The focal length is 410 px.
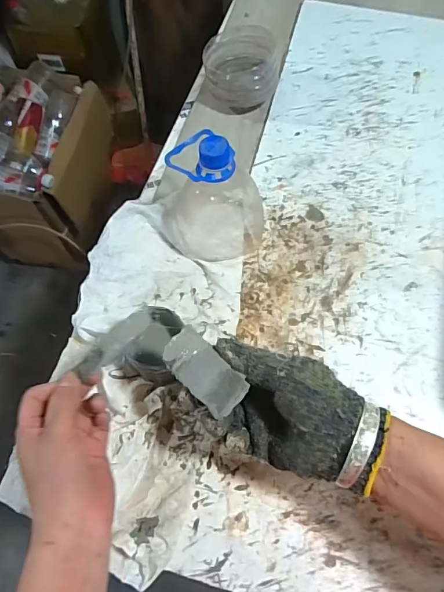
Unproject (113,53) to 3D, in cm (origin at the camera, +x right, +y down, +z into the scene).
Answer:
(-38.1, -84.9, 144.8)

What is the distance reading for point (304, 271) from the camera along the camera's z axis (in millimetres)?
489

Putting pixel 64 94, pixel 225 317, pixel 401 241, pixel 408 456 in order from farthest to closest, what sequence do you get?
pixel 64 94 → pixel 401 241 → pixel 225 317 → pixel 408 456

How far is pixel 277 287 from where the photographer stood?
48.0cm

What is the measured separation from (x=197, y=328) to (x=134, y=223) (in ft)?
0.527

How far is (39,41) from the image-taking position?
124.7 cm

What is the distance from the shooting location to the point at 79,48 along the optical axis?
4.020 ft

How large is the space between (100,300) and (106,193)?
3.689ft

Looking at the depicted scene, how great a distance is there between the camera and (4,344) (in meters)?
1.461

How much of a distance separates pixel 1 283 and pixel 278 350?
4.655 feet

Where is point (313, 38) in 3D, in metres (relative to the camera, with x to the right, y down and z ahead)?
(0.144, -0.405, 0.650)

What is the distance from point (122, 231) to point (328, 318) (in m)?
0.270

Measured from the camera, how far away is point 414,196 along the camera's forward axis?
1.746 ft

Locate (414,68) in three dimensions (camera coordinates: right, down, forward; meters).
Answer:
(0.292, -0.346, 0.629)

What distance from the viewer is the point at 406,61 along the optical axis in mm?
638

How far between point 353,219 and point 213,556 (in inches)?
15.75

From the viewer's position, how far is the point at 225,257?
1.594 ft

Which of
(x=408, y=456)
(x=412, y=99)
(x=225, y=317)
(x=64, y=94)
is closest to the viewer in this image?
(x=408, y=456)

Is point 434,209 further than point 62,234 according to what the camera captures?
No

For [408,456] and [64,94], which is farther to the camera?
[64,94]

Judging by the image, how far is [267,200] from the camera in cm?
52.9

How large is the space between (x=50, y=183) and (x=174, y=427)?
0.886m

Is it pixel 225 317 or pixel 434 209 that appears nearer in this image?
pixel 225 317
